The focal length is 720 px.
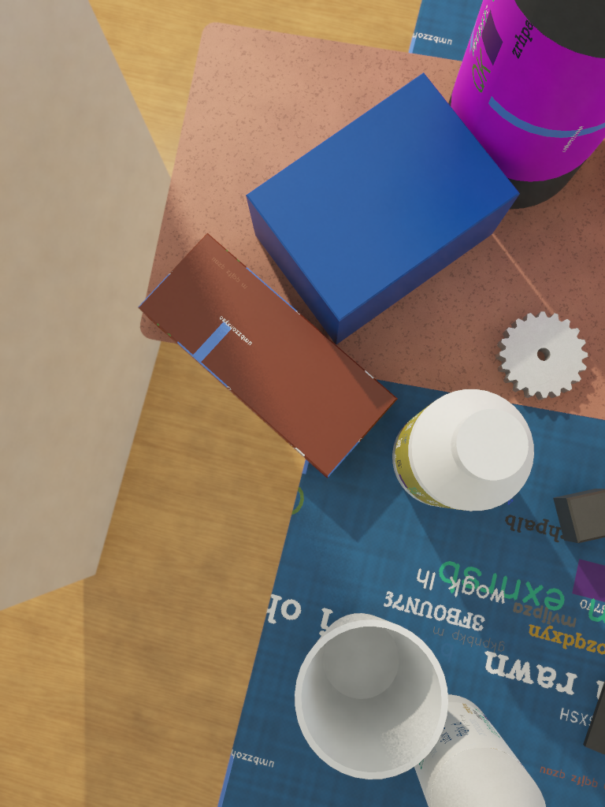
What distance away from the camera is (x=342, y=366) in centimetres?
40.4

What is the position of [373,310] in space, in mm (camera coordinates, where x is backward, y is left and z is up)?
(-410, -40, 53)

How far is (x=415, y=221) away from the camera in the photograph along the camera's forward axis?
14.89 inches

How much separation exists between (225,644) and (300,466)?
0.985 feet

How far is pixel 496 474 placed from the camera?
0.300 metres

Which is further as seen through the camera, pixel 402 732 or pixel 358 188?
pixel 358 188

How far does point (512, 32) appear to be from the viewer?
30.5 cm

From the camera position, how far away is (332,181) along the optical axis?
1.252 feet

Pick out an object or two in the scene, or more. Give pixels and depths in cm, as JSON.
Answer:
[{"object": "bottle", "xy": [465, 451], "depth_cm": 30.1}, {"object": "box", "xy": [268, 355], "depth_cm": 40.5}]

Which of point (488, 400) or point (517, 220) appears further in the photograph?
point (517, 220)

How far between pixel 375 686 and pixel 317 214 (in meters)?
0.263

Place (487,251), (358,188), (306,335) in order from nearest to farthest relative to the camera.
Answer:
1. (358,188)
2. (306,335)
3. (487,251)

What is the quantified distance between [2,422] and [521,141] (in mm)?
537

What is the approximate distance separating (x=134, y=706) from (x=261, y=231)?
3.077 ft

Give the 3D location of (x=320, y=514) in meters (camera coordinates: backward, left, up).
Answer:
(-0.423, -0.010, -0.065)

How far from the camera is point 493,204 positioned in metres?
0.378

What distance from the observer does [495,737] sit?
1.135 feet

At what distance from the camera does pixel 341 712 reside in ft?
1.251
